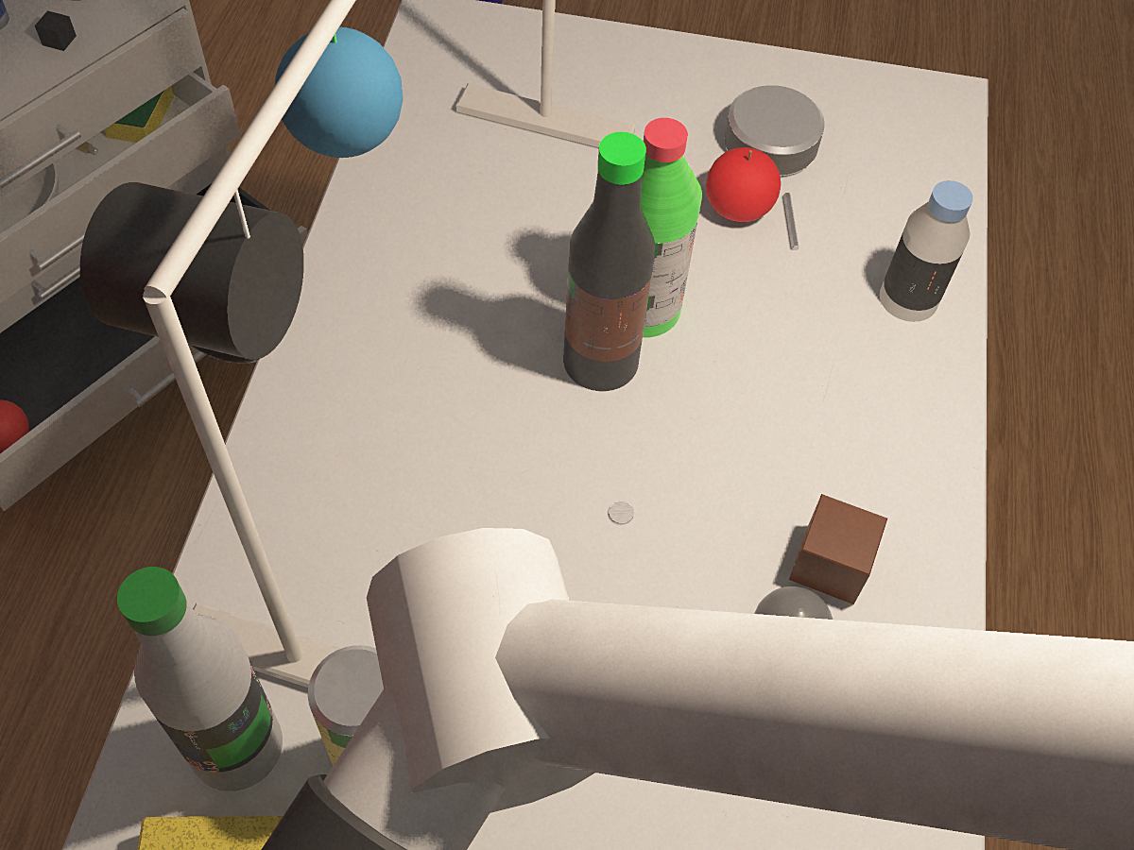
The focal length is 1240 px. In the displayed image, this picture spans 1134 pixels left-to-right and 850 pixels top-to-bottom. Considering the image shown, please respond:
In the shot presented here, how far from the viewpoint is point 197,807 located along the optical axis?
0.79 m

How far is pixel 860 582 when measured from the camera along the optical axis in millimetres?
851

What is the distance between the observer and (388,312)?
3.296 ft

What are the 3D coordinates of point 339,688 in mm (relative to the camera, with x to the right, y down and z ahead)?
(-127, 147, 693)

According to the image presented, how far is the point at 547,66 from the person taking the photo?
3.495 ft

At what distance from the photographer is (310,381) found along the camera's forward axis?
0.96 m

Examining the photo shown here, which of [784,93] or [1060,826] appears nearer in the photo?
[1060,826]

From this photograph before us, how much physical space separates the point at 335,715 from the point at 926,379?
0.55 meters

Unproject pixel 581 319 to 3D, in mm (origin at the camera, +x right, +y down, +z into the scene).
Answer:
(11, -77, 905)

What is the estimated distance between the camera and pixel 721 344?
3.278 feet

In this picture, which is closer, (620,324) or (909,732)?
(909,732)

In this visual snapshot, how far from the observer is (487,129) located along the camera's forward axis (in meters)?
1.12

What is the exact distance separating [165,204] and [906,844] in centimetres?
58.5

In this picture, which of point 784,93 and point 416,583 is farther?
point 784,93

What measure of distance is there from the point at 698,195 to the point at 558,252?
7.11 inches

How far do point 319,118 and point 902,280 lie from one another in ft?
1.77

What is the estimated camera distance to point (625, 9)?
2588mm

